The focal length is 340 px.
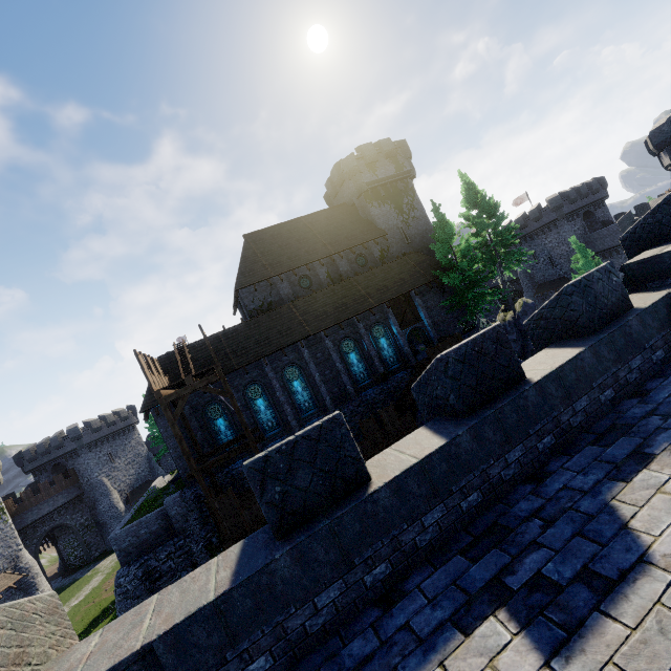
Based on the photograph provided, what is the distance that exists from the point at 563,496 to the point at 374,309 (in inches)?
959

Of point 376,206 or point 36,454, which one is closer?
point 376,206

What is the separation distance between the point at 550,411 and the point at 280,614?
4.45 metres

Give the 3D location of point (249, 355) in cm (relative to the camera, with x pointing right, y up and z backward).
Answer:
(-627, -148, -2431)

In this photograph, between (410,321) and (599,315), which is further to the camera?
(410,321)

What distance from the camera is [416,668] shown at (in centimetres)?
291

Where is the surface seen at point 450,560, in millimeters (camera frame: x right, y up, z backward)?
(1339, -2622, -3912)

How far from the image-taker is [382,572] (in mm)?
3922

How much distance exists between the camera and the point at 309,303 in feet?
90.6

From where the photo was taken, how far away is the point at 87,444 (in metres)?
46.4

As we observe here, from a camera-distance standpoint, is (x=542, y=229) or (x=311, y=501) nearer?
(x=311, y=501)

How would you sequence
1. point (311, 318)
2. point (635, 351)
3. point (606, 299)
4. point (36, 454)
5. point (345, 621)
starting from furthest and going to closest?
point (36, 454) > point (311, 318) > point (606, 299) > point (635, 351) > point (345, 621)

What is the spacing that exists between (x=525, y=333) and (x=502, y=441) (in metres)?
28.6

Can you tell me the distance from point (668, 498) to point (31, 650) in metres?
6.81

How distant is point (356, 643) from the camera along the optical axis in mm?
3410

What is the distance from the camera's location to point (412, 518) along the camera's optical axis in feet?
13.5

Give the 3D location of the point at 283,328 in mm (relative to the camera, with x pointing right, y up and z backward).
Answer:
(-4010, 527, -25922)

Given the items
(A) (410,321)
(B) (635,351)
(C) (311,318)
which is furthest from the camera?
(A) (410,321)

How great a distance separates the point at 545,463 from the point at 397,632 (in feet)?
9.94

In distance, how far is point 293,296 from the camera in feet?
95.5

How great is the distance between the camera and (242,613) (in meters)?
3.43

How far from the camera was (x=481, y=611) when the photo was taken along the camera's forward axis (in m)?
3.17

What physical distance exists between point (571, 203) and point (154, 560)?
58847mm
